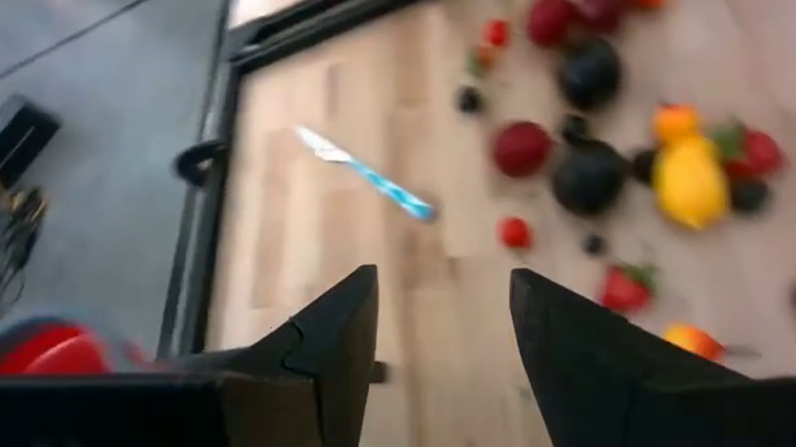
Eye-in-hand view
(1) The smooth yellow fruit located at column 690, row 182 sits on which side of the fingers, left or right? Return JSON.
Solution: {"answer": "right"}
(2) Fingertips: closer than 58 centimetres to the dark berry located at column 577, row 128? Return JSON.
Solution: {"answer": true}
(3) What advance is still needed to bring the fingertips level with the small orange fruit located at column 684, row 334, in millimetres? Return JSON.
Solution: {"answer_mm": 127}
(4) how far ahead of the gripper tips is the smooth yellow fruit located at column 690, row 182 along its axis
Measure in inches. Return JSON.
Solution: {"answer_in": 7}
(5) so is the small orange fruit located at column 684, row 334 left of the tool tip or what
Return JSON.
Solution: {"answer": false}
